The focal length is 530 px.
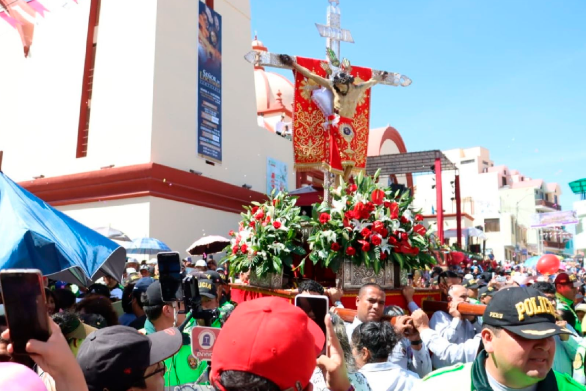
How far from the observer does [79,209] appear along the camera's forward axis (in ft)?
52.5

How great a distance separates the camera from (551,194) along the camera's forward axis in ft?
220

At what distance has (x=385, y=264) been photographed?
646 centimetres

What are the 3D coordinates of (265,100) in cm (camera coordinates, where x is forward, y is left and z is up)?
(2518, 133, 454)

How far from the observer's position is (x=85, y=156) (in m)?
16.1

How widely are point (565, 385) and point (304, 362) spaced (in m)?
1.11

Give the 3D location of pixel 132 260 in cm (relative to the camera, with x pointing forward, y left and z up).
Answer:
(1325, 404, -163)

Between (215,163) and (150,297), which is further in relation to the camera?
(215,163)

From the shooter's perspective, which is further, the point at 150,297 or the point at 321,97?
the point at 321,97

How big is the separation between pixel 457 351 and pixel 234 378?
263cm

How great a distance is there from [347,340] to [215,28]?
16166mm

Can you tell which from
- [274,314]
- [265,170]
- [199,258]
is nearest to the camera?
[274,314]

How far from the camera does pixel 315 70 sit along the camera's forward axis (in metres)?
10.6

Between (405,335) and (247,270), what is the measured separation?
4.21 m

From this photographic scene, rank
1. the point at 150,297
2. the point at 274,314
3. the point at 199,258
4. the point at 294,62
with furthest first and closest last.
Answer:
the point at 199,258, the point at 294,62, the point at 150,297, the point at 274,314

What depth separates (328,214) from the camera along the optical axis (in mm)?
6630

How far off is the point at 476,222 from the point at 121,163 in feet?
146

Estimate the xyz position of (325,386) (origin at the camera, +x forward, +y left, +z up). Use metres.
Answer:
(2.54, -0.16, -0.91)

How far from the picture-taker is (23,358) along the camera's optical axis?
2.99m

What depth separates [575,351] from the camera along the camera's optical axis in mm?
3865

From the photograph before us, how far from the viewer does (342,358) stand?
7.14 ft

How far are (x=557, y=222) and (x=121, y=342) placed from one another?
48.0m

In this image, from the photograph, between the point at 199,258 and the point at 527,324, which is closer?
the point at 527,324
